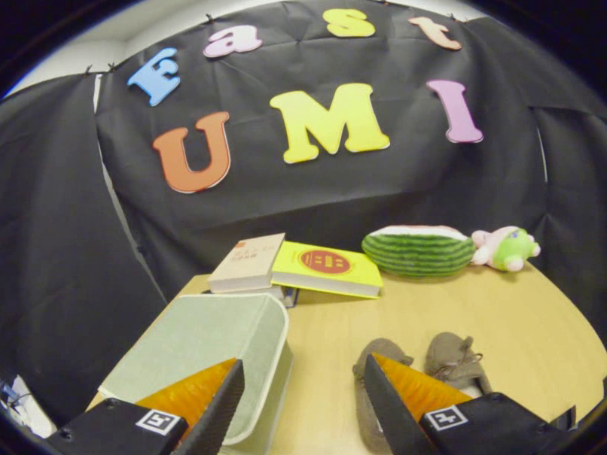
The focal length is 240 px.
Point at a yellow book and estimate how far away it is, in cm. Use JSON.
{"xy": [312, 268], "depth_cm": 58.0}
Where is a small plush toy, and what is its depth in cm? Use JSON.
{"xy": [416, 251], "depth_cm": 52.9}
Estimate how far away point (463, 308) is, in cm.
45.2
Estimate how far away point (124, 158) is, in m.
0.746
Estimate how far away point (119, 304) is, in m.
0.803
